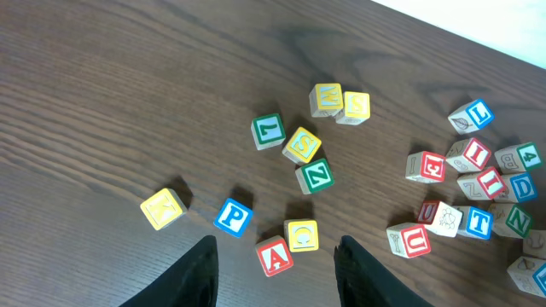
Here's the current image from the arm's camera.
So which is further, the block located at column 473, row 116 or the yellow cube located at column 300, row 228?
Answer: The block.
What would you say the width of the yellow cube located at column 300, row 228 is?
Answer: 33 millimeters.
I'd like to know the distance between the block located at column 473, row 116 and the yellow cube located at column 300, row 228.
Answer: 253 millimeters.
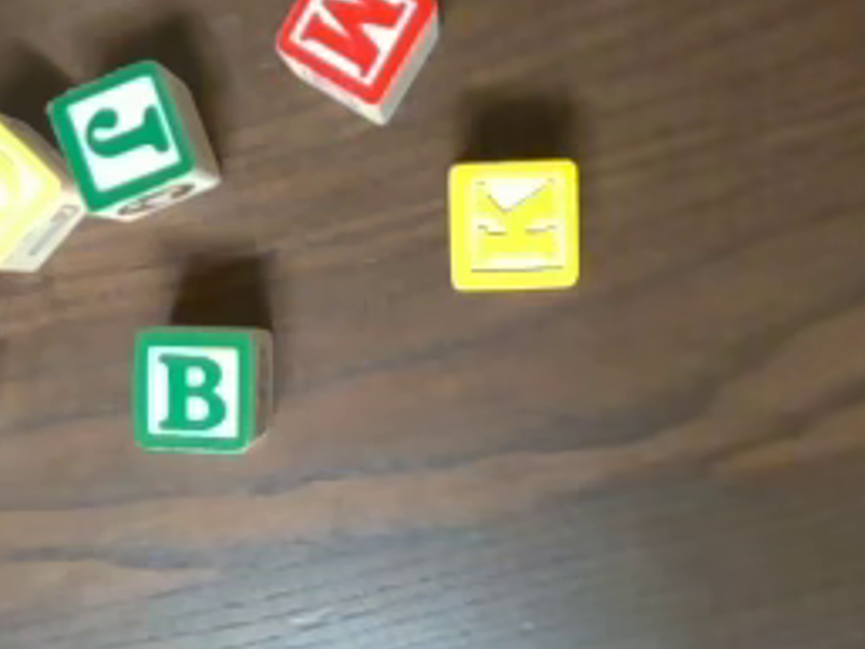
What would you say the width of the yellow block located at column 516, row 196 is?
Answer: 30 millimeters.
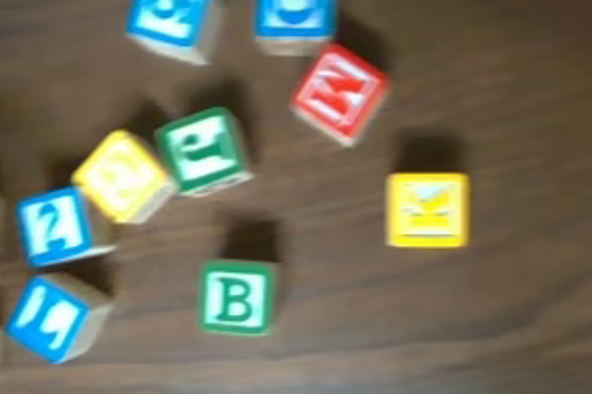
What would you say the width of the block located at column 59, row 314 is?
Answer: 39 millimeters.
